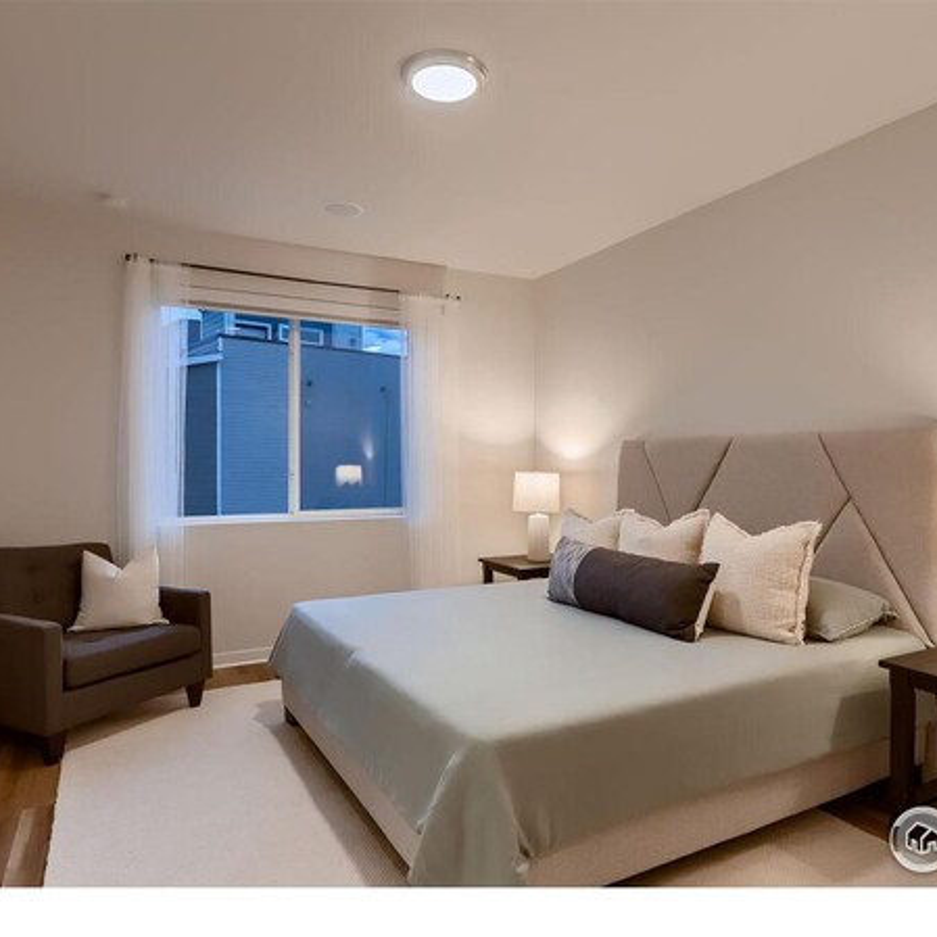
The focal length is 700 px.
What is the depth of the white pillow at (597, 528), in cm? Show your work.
Edge pixels: (559, 536), (634, 510)
True span ≈ 38.6 cm
Apparent span = sqrt((634 - 559)^2 + (536 - 510)^2) = 79 px
Distance from the camera = focal length * true span / apparent span = 700 * 38.6 / 79 = 342.0 cm
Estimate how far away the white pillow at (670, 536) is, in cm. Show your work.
Edge pixels: (619, 533), (705, 533)
True span ≈ 37.0 cm
Apparent span = 705 - 619 = 86 px
Distance from the camera = focal length * true span / apparent span = 700 * 37.0 / 86 = 301.2 cm
